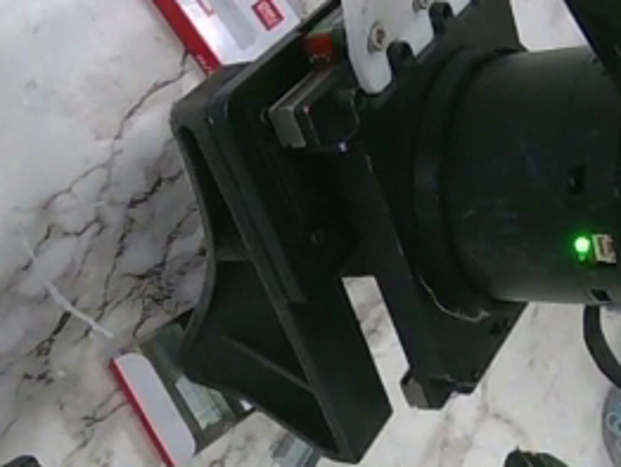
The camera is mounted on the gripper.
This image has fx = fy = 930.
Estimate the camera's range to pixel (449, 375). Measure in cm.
21.8 centimeters
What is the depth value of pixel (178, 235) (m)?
0.307 meters
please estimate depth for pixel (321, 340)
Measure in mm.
217 millimeters
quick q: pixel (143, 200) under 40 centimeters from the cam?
yes
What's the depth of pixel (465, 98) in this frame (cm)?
20.1 centimeters
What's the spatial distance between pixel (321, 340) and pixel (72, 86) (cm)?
13.1 centimeters
